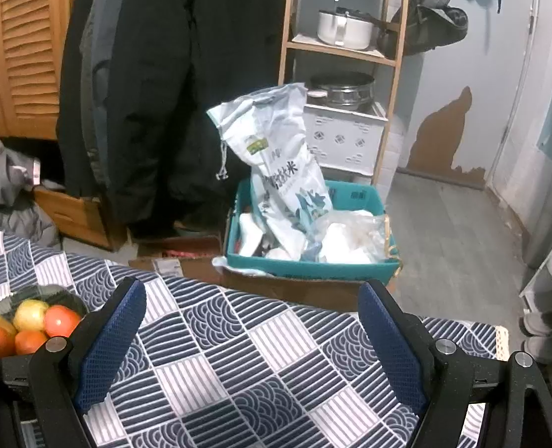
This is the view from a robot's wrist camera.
Operator: what depth is point (313, 401) at
Robot: about 14.3 inches
Operator: How far does point (82, 310) sit from point (134, 428)?
Robot: about 8.0 inches
Operator: As seen in the photo, which lies farther from the camera: point (479, 35) or point (134, 428)?
Robot: point (479, 35)
Operator: Range to point (67, 132)?
Robot: about 23.0 inches
Operator: If you measured straight from point (67, 132) to point (472, 125) with a ruler, what would you get?
Robot: about 71.7 inches
Operator: Distance of point (472, 125) from the lens?
Robot: about 54.8 inches
